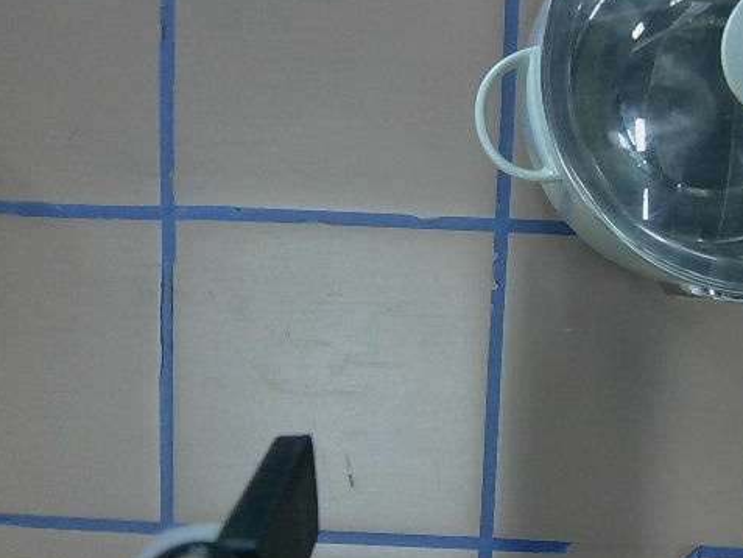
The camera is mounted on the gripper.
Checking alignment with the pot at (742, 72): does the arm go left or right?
right
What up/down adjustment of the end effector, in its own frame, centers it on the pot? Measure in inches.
up by 3.7
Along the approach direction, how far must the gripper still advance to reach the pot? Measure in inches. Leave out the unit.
8.1
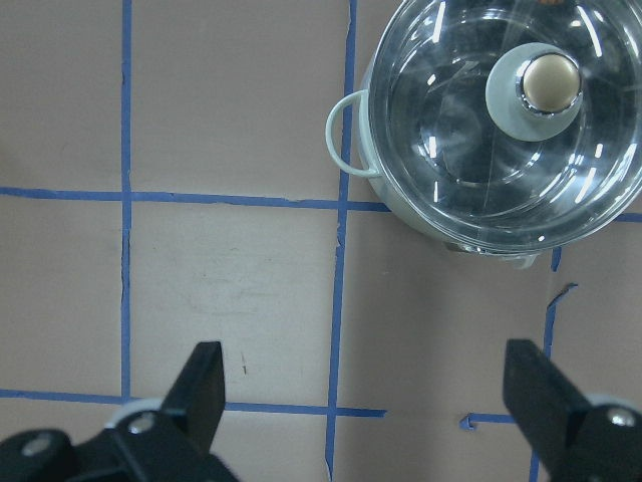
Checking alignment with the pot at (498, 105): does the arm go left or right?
right
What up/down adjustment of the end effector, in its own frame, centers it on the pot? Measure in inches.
up by 3.7
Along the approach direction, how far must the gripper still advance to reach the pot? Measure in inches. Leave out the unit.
8.0
